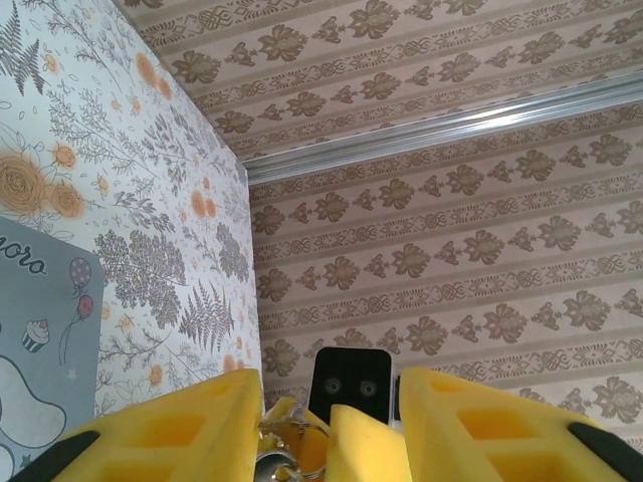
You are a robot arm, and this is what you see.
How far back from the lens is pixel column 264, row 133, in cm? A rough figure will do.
Approximately 77 cm.
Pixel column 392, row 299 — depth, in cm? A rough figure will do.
It's about 73 cm away.
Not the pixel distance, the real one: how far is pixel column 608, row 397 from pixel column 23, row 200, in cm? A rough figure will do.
About 79 cm apart.
